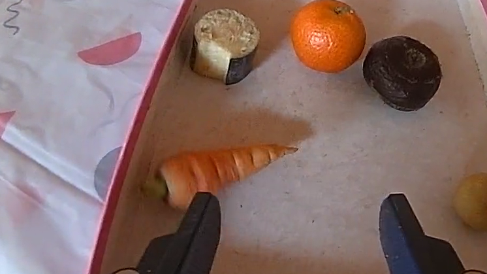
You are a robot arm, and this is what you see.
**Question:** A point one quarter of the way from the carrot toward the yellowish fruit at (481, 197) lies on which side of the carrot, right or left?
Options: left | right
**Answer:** right

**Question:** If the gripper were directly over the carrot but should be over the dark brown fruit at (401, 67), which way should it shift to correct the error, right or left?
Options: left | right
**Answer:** right

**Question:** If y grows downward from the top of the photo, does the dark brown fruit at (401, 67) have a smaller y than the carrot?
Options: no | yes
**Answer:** yes

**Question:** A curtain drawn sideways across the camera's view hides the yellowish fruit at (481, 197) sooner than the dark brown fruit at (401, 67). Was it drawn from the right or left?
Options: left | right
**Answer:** right

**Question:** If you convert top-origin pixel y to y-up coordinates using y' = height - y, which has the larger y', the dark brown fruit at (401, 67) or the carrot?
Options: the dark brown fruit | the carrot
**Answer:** the dark brown fruit

